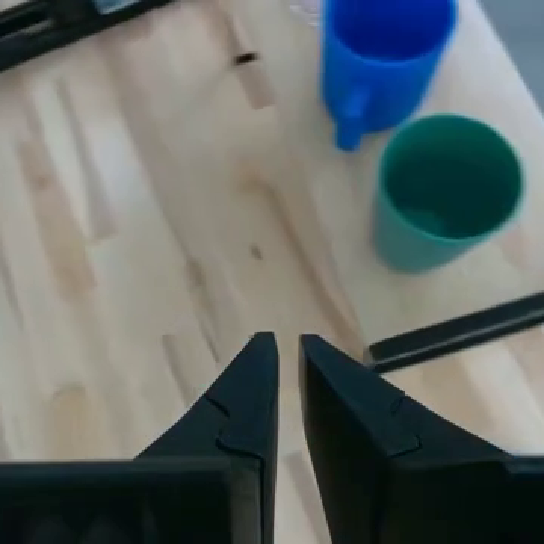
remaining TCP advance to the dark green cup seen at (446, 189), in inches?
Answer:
8.9 inches
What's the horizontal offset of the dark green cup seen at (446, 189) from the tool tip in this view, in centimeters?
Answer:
Right by 11.7 centimeters
